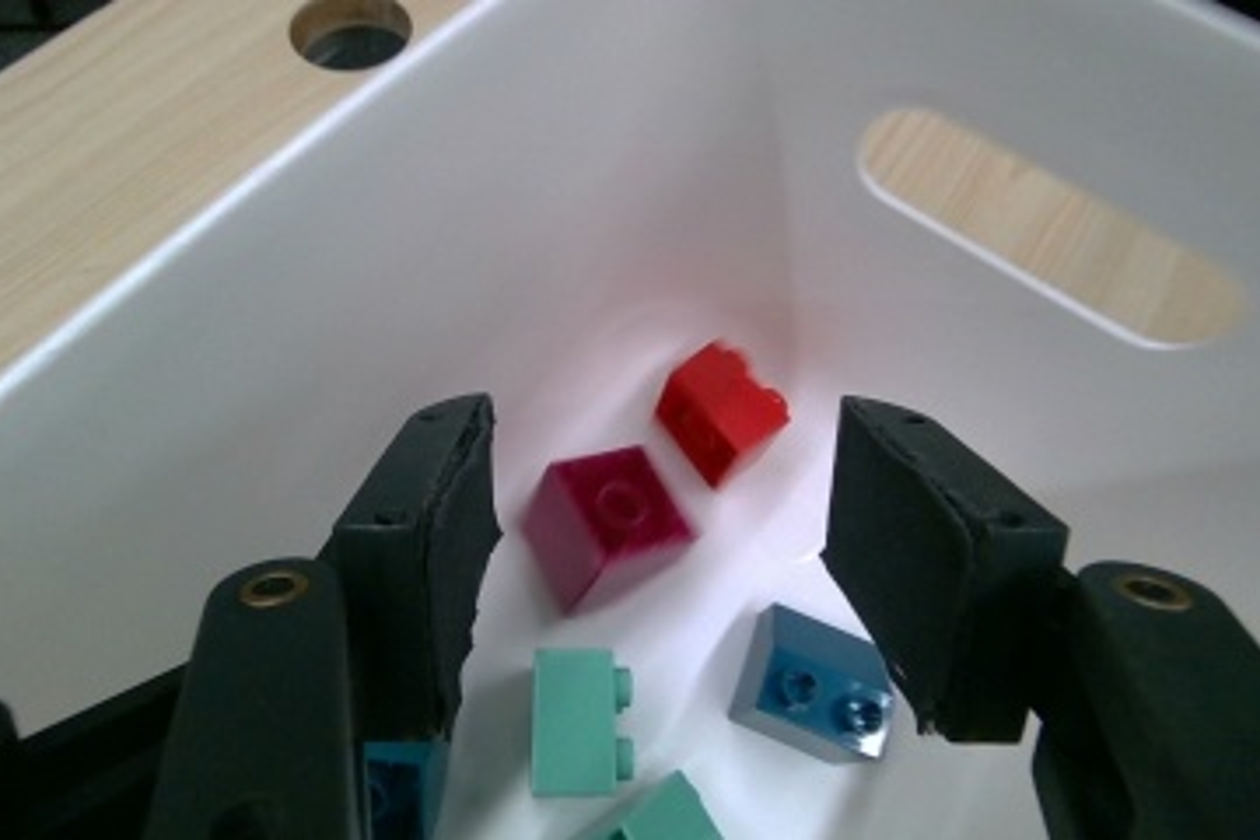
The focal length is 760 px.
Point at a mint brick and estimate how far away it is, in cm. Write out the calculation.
Location: (586, 719)
Edges: (579, 649), (579, 796)
Apparent size = 796 - 649 = 147 px
Actual size ≈ 3.2 cm
Distance = focal length × actual size / apparent size = 760 × 3.2 / 147 = 16.5 cm
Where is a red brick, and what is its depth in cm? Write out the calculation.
Location: (726, 411)
Edges: (680, 369), (753, 450)
Apparent size = √((753 - 680)² + (450 - 369)²) = 109 px
Actual size ≈ 3.1 cm
Distance = focal length × actual size / apparent size = 760 × 3.1 / 109 = 21.6 cm
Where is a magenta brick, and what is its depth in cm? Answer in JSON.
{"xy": [614, 523], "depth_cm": 19.1}
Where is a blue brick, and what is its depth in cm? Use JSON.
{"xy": [813, 684], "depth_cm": 18.2}
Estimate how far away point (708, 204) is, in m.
0.19
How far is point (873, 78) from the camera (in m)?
0.16
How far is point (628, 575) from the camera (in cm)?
20.4
